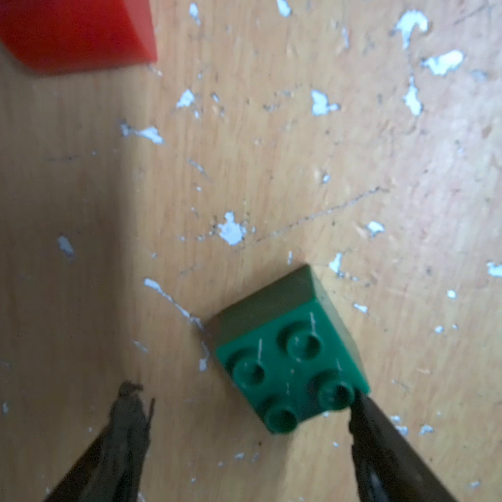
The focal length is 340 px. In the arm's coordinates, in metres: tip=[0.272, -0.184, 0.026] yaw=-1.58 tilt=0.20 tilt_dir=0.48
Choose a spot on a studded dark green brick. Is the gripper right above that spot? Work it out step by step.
Studded dark green brick: at (289, 365)
Going straight down, the gripper lands at: (241, 404)
Gap right in the image ≈ 0.014 m
Gap up in the image ≈ 0.014 m
Image right, in the arm's axes = (cos(yaw), sin(yaw)) = (cos(-1.58), sin(-1.58)) = (-0.009, -1.000)
Image up, in the arm's axes = (-sin(yaw), cos(yaw)) = (1.000, -0.009)
Move = gap right × image right + gap up × image up = 0.014 × (-0.009, -1.000) + 0.014 × (1.000, -0.009) = (0.014, -0.014) m
Target = tip + move = (0.272, -0.184) + (0.014, -0.014) = (0.286, -0.198) m
Length of the move = √(0.014² + (-0.014)²) = 0.01980 m
Lined up (within 0.02 m)? 0.01980 < 0.02, so yes
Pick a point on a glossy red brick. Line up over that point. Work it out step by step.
Glossy red brick: at (58, 1)
Going straight down, the gripper lands at: (241, 404)
Gap right in the image ≈ -0.036 m
Gap up in the image ≈ 0.096 m
Image right, in the arm's axes = (cos(yaw), sin(yaw)) = (cos(-1.58), sin(-1.58)) = (-0.009, -1.000)
Image up, in the arm's axes = (-sin(yaw), cos(yaw)) = (1.000, -0.009)
Move = gap right × image right + gap up × image up = -0.036 × (-0.009, -1.000) + 0.096 × (1.000, -0.009) = (0.096, 0.035) m
Target = tip + move = (0.272, -0.184) + (0.096, 0.035) = (0.368, -0.149) m
Length of the move = √(0.096² + 0.035²) = 0.102 m
Lined up to begin with (within 0.02 m)? 0.102 ≥ 0.02, so no
